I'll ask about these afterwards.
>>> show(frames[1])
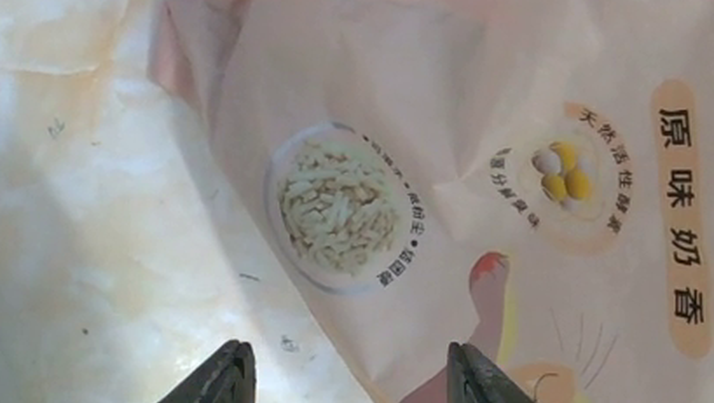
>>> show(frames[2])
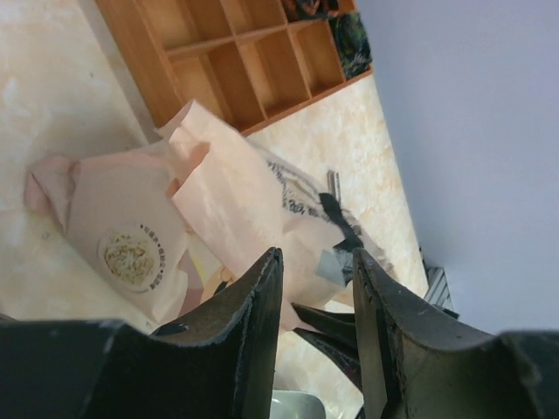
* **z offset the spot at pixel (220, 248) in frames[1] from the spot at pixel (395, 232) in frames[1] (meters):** 0.050
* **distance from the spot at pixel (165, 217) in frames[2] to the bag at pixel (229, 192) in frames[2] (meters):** 0.101
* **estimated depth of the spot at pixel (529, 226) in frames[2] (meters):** 0.669
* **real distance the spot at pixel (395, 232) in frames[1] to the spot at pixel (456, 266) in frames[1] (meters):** 0.021
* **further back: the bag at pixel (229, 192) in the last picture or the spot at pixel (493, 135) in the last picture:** spot at pixel (493, 135) in the last picture
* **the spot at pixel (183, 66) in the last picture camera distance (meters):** 0.374
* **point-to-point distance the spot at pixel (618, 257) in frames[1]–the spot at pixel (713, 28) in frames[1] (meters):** 0.055
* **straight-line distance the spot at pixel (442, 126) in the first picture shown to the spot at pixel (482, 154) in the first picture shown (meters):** 0.014
